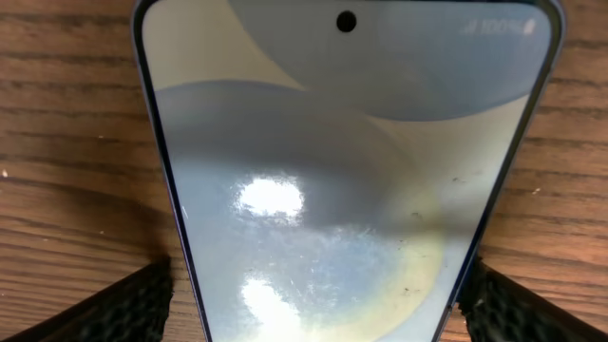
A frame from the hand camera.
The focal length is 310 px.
the phone offset from gripper (L/R) (centimetres):
right: 0.8
